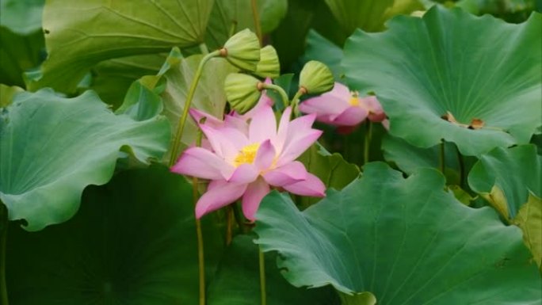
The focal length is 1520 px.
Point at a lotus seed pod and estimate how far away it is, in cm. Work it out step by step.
Location: (242, 50)
Edges: (238, 32), (248, 70)
Size in pixels = √((248 − 238)² + (70 − 32)²) = 39 px
Real size ≈ 5.6 cm
Distance = focal length × real size ÷ size in pixels = 1520 × 5.6 ÷ 39 = 218.3 cm
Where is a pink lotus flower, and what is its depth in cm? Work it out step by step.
Location: (252, 160)
Edges: (173, 171), (320, 135)
Size in pixels = √((320 − 173)² + (171 − 135)²) = 151 px
Real size ≈ 20.8 cm
Distance = focal length × real size ÷ size in pixels = 1520 × 20.8 ÷ 151 = 209.4 cm
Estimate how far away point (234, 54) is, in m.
2.154
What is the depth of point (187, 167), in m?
2.085
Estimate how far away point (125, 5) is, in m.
2.438
